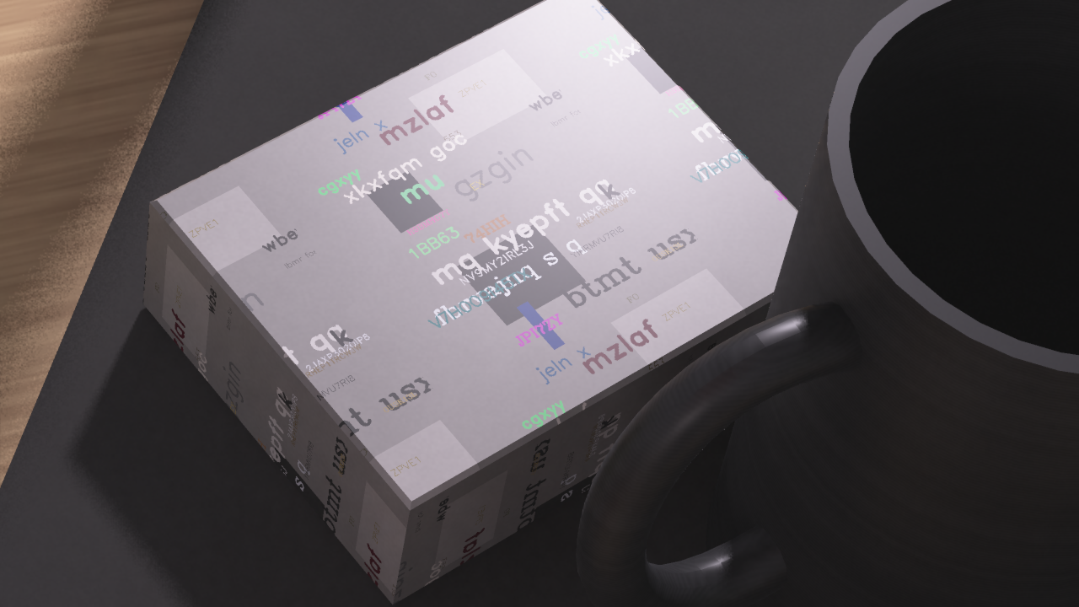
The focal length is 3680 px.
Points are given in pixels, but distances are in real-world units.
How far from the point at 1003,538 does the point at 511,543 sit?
9.3 centimetres

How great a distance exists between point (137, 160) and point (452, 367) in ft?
0.267

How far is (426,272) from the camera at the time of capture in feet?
1.867

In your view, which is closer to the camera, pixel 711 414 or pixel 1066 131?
pixel 711 414

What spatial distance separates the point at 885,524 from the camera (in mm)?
521

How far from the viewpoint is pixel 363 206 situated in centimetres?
57.5

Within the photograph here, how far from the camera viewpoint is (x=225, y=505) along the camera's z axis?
1.881 ft

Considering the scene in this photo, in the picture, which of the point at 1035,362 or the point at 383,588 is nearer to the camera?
the point at 1035,362

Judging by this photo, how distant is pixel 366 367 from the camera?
0.557 meters

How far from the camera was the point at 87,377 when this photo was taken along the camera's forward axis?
1.917 ft

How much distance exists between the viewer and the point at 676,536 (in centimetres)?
58.1

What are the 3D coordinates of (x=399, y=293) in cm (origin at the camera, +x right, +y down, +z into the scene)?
(-2.2, -0.1, 56.6)

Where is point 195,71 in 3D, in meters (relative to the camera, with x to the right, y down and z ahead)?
(-0.058, -0.039, 0.624)

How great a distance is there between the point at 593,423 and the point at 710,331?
0.024 meters

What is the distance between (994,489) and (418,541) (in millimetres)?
95

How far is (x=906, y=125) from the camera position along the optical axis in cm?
53.9

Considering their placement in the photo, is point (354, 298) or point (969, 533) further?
point (354, 298)
